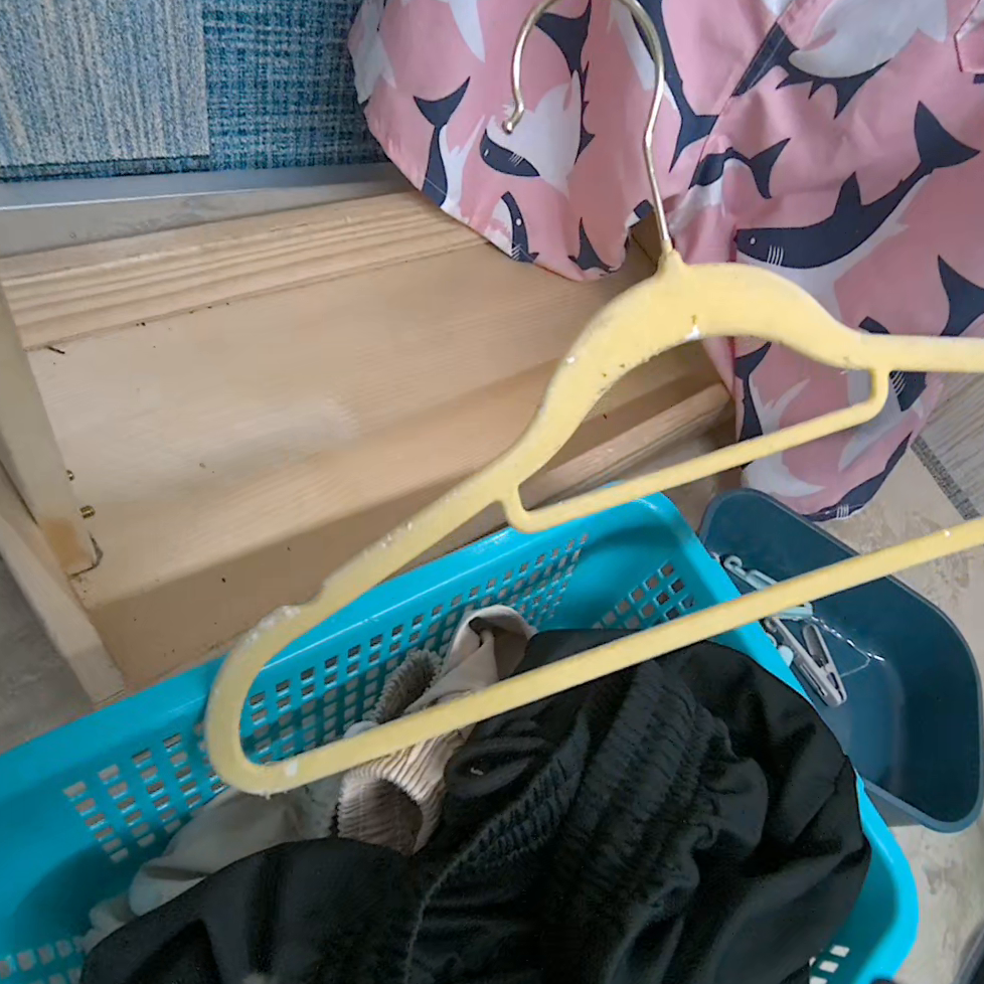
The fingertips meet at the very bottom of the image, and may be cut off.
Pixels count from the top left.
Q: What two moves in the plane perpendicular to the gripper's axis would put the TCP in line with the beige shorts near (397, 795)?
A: left 7.1cm; down 10.4cm
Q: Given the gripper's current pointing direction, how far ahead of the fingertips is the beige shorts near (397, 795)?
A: approx. 13.8cm
